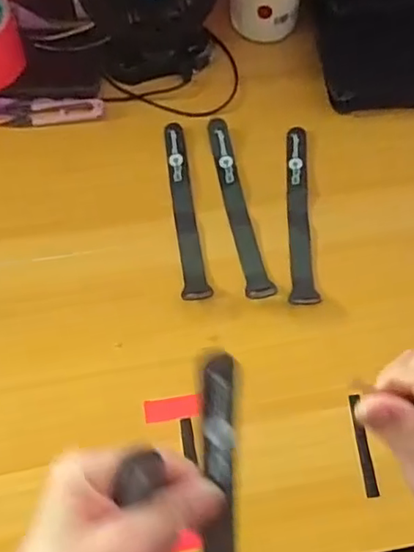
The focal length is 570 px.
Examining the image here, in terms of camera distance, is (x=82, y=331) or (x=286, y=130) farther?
(x=286, y=130)

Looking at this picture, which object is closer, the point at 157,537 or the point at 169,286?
the point at 157,537

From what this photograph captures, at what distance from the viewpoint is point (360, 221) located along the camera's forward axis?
541mm

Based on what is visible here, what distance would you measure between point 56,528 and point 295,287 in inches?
12.45

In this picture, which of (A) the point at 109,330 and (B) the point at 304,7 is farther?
(B) the point at 304,7

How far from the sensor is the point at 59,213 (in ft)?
1.788

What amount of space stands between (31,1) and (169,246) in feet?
1.079

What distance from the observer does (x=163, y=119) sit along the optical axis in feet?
1.973

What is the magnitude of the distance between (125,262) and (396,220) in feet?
0.830

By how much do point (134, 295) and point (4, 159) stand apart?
18.4 centimetres

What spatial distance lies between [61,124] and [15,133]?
43 mm

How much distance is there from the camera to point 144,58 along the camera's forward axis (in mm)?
620

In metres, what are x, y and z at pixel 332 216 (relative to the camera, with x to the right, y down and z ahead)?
(0.119, -0.051, 0.543)

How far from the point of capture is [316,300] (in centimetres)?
49.5

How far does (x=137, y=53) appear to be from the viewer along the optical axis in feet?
2.023

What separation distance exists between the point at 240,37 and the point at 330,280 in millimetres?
291

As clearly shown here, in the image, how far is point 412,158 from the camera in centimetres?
58.4

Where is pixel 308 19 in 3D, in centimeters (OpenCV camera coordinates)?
(10.8, -25.5, 64.4)

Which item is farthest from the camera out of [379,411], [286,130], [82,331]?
[286,130]

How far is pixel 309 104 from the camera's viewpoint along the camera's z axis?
60.8 centimetres

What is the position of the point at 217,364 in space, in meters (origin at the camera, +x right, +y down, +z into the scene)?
(0.006, 0.043, 0.269)

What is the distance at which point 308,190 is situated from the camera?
55.8 centimetres

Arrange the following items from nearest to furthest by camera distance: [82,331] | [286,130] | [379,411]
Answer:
1. [379,411]
2. [82,331]
3. [286,130]
